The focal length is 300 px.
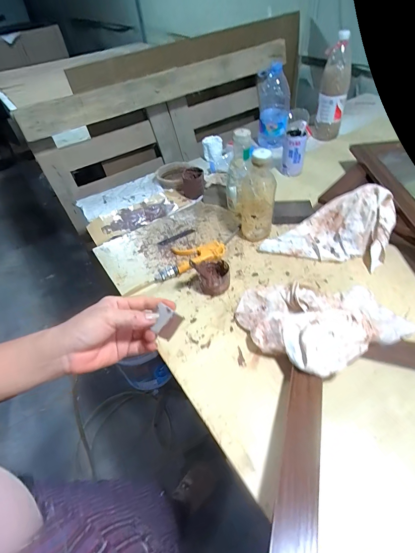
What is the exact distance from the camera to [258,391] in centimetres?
47.2

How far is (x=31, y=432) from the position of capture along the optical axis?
1.36 metres

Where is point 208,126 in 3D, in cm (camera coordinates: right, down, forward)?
(0.6, -67.4, 133.5)

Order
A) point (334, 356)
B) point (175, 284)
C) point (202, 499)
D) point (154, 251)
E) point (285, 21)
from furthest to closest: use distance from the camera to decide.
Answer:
1. point (285, 21)
2. point (202, 499)
3. point (154, 251)
4. point (175, 284)
5. point (334, 356)

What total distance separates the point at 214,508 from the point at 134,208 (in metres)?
1.04

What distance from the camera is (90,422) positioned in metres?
1.34

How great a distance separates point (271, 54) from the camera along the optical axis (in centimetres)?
121.7

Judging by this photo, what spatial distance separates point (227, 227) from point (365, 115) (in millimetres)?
932

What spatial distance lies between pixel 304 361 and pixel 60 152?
111.5 cm

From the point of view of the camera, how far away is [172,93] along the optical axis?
1.12m

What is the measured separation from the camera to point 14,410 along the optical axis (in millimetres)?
1388

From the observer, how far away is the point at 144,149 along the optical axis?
4.187ft

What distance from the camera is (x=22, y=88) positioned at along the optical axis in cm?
192.3

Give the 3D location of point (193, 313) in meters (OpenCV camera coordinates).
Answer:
(-0.028, 0.073, 0.586)

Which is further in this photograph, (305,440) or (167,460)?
(167,460)

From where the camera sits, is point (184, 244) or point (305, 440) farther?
point (184, 244)

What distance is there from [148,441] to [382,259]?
1156 mm

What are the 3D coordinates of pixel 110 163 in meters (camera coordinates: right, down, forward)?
(-0.411, -0.476, 1.254)

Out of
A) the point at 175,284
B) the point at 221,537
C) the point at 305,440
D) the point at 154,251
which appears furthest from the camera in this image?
the point at 221,537

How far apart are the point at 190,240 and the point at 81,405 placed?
1.11 m

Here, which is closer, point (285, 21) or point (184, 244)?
point (184, 244)

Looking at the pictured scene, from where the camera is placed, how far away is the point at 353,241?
2.138 ft

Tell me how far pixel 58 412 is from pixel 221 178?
129.1 cm
